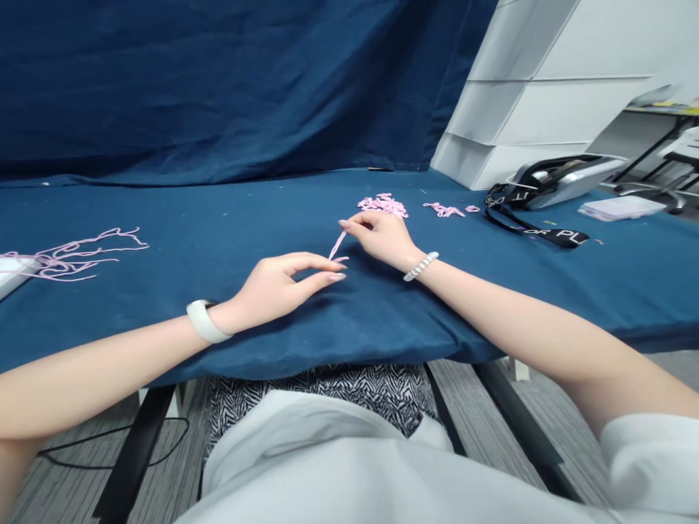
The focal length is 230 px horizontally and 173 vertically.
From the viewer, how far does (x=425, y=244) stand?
42.1cm

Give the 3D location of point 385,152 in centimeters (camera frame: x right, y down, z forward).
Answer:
(9.9, -41.9, 67.7)

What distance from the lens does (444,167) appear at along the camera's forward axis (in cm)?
70.2

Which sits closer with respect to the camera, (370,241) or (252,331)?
(252,331)

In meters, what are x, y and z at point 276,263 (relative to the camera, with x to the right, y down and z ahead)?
(-0.070, 0.002, 0.212)

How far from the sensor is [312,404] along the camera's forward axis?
318mm

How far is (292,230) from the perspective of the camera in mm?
409

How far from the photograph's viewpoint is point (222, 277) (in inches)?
11.75

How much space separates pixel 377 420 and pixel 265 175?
0.733 m

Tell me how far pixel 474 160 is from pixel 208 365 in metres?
0.727

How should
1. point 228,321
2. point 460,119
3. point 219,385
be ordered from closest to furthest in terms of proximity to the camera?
1. point 228,321
2. point 219,385
3. point 460,119

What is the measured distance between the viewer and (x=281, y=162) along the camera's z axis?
60.4cm

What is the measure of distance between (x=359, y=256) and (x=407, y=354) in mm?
178

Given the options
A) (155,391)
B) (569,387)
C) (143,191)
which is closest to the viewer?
(569,387)

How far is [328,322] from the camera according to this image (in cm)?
25.9

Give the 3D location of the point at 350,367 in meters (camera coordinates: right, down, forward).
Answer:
(0.000, 0.251, 0.416)

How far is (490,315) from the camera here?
0.819 feet

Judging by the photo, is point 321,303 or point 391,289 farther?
point 391,289

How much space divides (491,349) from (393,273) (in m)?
0.152

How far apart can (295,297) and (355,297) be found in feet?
0.324

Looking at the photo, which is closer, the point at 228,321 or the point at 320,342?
the point at 228,321

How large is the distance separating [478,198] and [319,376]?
0.594 meters

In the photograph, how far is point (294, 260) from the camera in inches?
8.60
